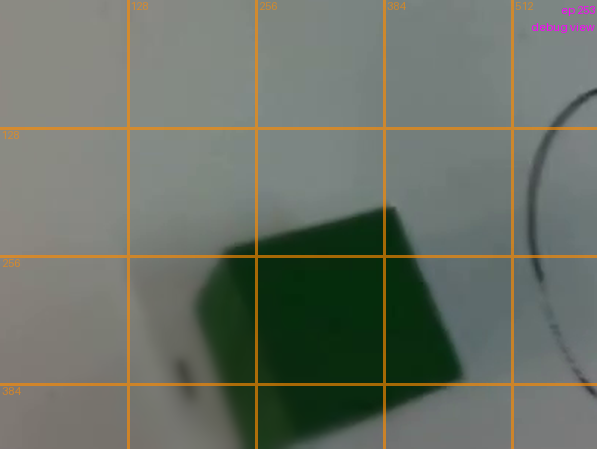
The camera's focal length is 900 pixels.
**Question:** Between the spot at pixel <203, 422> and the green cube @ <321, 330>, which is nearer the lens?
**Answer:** The green cube @ <321, 330>

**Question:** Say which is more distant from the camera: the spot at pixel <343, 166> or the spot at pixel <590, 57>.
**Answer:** The spot at pixel <590, 57>

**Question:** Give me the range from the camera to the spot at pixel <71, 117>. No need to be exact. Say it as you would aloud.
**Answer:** Two hundred eighty-three millimetres

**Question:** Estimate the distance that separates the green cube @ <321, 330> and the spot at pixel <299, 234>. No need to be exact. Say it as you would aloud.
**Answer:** Twenty-five millimetres

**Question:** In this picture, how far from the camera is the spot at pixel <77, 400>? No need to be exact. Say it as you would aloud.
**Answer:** Two hundred fifty-one millimetres

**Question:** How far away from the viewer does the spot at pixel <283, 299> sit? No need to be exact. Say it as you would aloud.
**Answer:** Two hundred twenty millimetres

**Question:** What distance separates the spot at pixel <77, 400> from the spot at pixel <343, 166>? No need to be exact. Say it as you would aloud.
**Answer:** One hundred thirteen millimetres

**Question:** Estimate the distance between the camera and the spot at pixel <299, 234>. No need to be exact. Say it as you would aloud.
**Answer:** Two hundred twenty-eight millimetres

